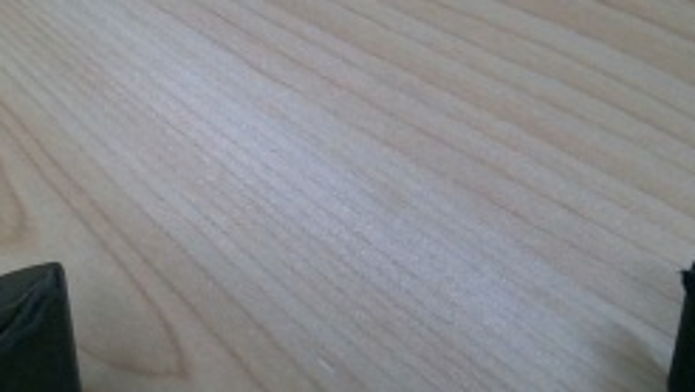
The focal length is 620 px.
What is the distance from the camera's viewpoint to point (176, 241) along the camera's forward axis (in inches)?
4.23

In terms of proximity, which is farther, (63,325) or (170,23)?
(170,23)

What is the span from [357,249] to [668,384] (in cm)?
5.4

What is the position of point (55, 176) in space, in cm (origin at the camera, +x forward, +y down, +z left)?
(11.3, -0.4, 5.5)

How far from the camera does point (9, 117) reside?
12.0 cm

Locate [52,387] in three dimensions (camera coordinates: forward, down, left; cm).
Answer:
(7.3, 2.4, 3.7)

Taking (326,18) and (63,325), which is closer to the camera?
(63,325)

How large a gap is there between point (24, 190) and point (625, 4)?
131 mm

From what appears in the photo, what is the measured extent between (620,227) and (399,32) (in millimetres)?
60

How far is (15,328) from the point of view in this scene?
0.066 m

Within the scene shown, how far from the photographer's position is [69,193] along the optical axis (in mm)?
112

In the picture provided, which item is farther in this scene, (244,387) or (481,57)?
(481,57)

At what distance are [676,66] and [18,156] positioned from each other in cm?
13.3

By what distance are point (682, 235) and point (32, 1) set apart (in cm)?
14.1

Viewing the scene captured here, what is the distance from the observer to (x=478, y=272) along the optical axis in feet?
0.351

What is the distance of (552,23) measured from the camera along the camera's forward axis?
0.137 m

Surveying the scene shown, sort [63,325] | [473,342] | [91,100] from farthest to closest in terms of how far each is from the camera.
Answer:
[91,100] → [473,342] → [63,325]

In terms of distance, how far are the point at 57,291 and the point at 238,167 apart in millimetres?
47

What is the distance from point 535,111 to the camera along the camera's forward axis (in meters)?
0.125

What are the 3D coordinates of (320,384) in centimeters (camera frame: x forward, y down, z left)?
(9.6, 3.0, 0.4)

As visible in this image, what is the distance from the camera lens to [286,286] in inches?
4.09

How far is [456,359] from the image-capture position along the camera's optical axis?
0.324ft

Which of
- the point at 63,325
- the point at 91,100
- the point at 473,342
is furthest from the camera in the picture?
the point at 91,100
